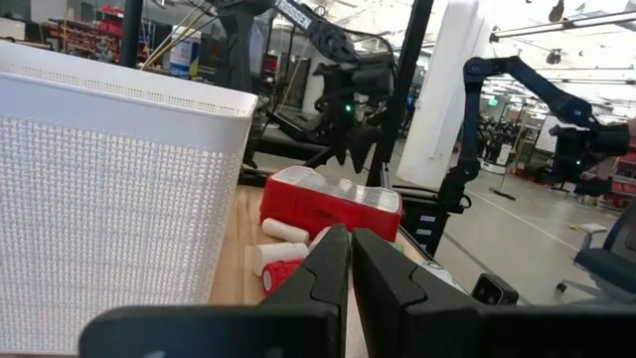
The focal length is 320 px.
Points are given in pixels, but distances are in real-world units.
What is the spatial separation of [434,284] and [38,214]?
0.737 feet

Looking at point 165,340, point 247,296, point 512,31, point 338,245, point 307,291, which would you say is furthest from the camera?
point 512,31

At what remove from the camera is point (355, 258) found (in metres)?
0.092

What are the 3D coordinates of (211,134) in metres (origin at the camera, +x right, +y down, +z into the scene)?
(-0.063, -0.027, 0.185)

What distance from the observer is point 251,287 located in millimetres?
348

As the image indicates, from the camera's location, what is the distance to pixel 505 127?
4251 mm

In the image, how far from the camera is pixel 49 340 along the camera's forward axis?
220 millimetres

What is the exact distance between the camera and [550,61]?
4107 mm

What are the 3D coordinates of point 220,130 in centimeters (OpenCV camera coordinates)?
(-5.8, -3.0, 18.6)

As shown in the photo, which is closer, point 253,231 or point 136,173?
point 136,173

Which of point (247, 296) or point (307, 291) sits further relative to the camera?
point (247, 296)

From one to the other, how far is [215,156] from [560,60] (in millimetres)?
5221

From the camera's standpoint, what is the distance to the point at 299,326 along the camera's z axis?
35 millimetres

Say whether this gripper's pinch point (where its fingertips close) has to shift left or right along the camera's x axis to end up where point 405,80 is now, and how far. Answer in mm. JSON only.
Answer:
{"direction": "right", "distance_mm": 182}

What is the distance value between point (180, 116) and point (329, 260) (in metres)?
0.138

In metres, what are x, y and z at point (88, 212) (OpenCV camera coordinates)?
(-0.139, 0.018, 0.191)

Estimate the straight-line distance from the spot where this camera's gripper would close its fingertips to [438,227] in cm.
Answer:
90.6

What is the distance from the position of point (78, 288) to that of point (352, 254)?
210mm

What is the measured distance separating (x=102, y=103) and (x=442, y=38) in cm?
355.0

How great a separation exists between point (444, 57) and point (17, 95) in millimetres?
3533

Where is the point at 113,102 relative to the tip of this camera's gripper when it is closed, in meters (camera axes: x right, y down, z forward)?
(-0.120, -0.061, 0.060)

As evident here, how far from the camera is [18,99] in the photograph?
0.162 metres

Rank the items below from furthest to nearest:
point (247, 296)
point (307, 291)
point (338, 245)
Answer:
point (247, 296), point (338, 245), point (307, 291)

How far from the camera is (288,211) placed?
18.06 inches

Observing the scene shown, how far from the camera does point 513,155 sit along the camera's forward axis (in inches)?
167.04

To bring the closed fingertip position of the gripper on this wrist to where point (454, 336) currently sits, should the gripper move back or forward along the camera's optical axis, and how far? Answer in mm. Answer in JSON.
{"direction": "back", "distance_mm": 69}

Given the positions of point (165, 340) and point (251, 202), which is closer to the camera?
point (165, 340)
